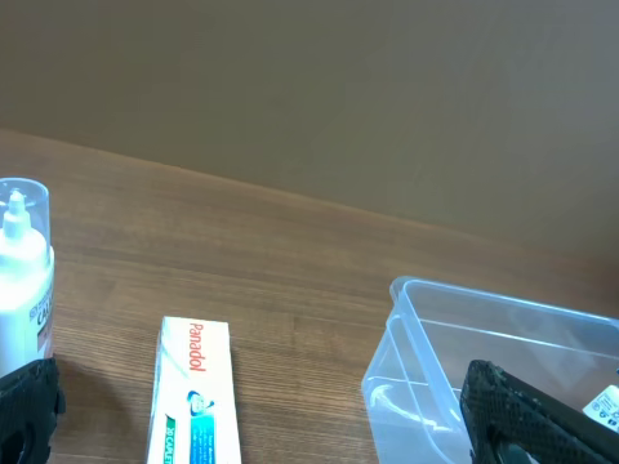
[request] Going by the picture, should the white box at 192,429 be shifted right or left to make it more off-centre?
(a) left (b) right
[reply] a
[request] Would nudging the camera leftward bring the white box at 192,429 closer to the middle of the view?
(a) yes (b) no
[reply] a
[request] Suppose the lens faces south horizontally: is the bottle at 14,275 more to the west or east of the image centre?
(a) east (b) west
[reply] a
